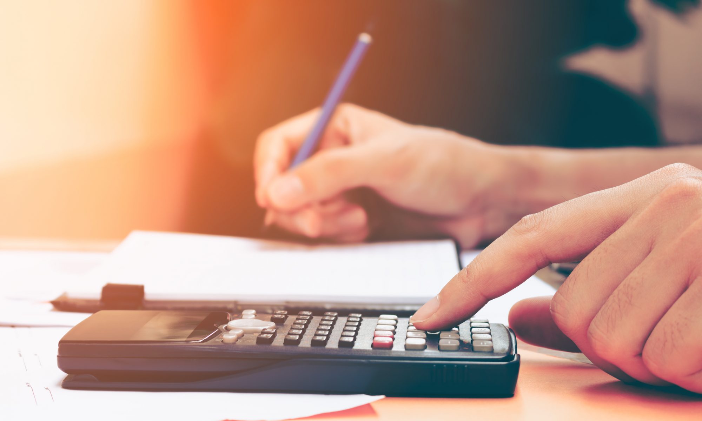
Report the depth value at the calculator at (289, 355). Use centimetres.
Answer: 23.9 centimetres
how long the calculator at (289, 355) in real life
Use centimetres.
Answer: 14.0 centimetres
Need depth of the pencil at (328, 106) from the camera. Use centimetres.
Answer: 52.0 centimetres
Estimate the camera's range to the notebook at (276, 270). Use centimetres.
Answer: 36.9 centimetres
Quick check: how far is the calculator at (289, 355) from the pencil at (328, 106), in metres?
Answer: 0.302 metres
